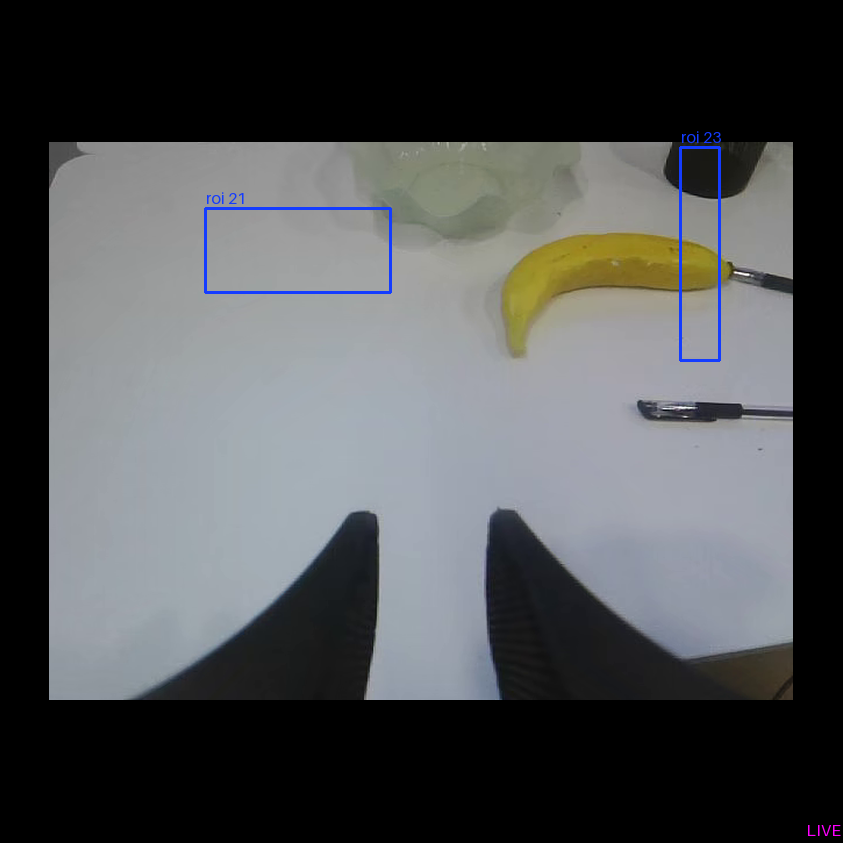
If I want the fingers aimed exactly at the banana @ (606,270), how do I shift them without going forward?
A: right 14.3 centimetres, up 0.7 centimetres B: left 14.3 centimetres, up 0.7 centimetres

A

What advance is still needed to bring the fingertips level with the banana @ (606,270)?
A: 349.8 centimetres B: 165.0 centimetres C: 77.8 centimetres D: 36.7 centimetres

D

